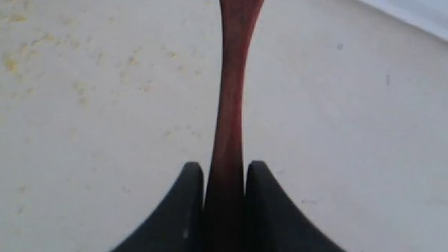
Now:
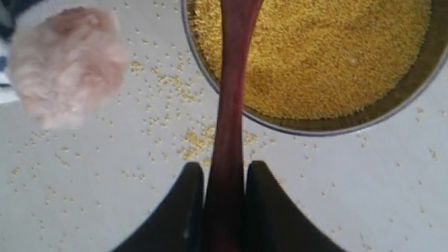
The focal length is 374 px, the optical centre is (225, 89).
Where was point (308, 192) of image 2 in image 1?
[97, 30]
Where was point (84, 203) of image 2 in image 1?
out of view
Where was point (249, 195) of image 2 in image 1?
on the gripper
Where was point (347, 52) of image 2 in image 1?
out of view
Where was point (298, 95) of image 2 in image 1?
out of view
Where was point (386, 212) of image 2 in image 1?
[176, 21]
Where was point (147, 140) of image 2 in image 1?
out of view
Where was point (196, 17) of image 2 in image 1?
out of view
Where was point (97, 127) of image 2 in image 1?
out of view
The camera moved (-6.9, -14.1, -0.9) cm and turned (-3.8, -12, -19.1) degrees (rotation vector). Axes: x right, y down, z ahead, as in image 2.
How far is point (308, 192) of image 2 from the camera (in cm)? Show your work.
In image 1: (97, 30)
Lens distortion: small
Without the rotation = (97, 30) rotated by (3.8, 12, 19.1) degrees = (206, -17)
Shift in y = -17 − 192 = -209 px
Pixels from centre = -17 − 89 = -106 px
Depth = (focal length × move down − pixels from centre × move ahead) / shift = (374 × (-14.1) − (-106) × (-0.9)) / (-209) = (-5273.4 − 95.4) / (-209) = -5368.8 / (-209) = 25.7 cm
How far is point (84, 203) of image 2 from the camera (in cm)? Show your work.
In image 1: out of view, so can't triangulate
Estimated depth ≈ 28.5 cm
